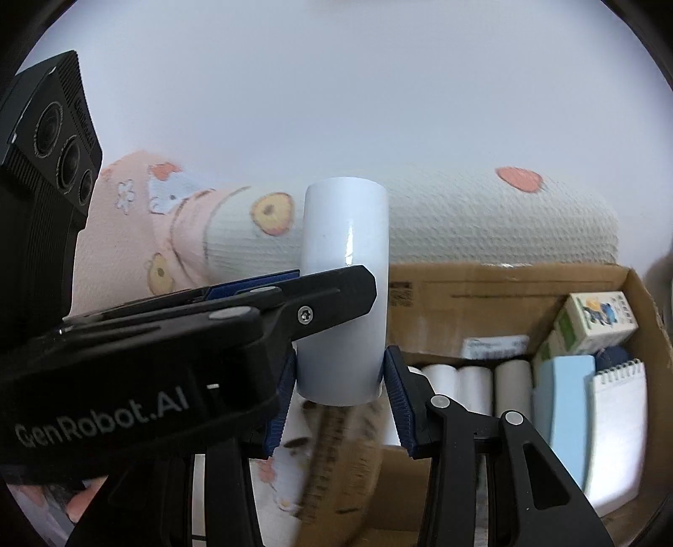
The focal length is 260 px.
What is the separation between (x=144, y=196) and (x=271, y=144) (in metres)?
0.235

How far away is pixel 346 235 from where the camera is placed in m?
0.104

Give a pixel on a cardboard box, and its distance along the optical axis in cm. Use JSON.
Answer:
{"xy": [504, 286], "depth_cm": 18.6}

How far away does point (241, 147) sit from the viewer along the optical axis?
1.109ft

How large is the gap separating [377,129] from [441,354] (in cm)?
27.5

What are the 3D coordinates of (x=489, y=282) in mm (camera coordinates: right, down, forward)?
(133, 1, 190)

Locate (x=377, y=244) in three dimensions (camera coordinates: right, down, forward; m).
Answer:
(0.020, -0.016, 0.109)

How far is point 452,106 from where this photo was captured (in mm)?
228

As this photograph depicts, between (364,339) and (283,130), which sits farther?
(283,130)

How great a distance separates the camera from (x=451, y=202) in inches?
7.83

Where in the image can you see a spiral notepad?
(618,420)

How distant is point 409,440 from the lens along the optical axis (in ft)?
0.218

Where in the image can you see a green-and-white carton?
(597, 324)

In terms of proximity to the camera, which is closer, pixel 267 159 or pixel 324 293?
pixel 324 293

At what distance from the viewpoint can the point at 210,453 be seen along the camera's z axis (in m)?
0.053

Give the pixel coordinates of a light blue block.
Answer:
(564, 404)

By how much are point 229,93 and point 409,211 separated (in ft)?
1.009

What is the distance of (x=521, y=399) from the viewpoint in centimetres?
18.5

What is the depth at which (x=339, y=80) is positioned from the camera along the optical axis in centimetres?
24.5

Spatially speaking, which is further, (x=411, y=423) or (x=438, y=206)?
(x=438, y=206)

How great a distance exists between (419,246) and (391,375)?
15.8 cm
